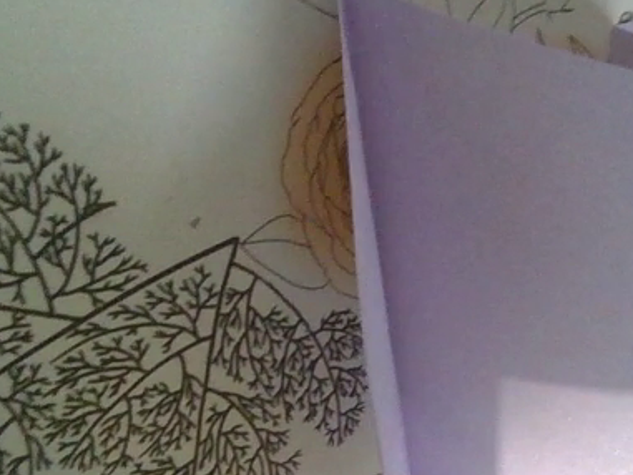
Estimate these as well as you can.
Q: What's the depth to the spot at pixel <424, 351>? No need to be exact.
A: 11 centimetres
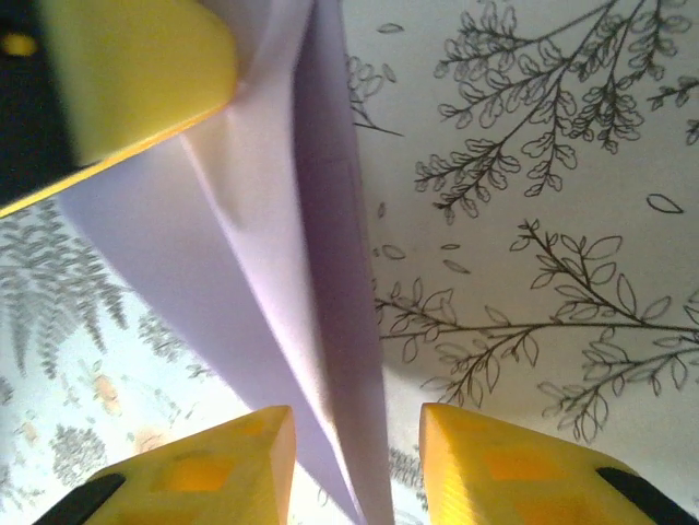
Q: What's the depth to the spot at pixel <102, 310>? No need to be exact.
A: 15 centimetres
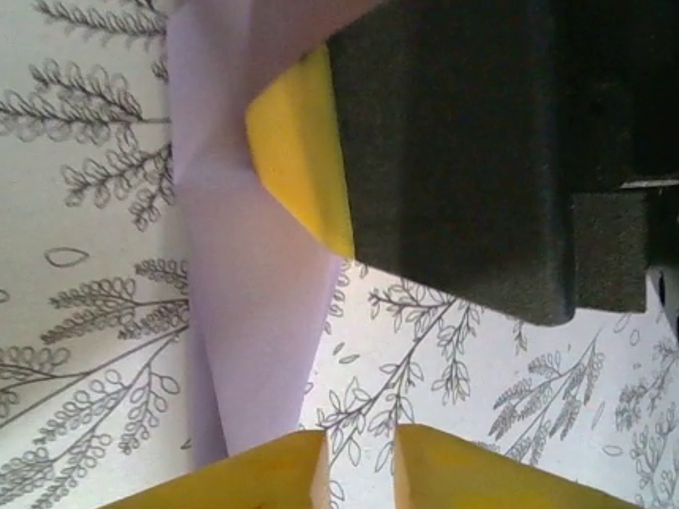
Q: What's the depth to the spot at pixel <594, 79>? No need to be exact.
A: 9 centimetres
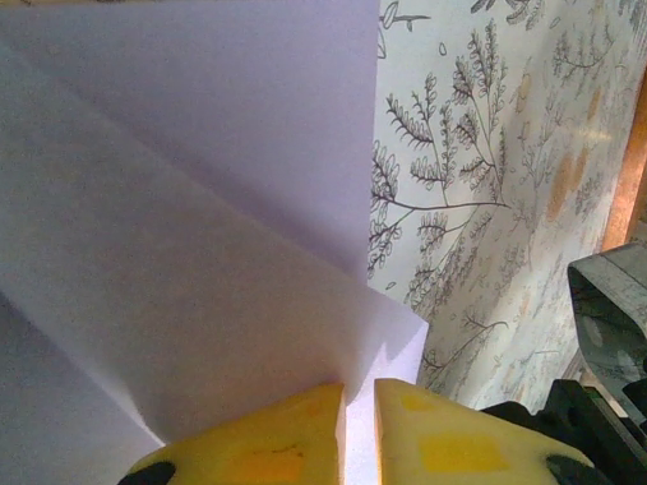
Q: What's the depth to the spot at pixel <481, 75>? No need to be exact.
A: 14 centimetres
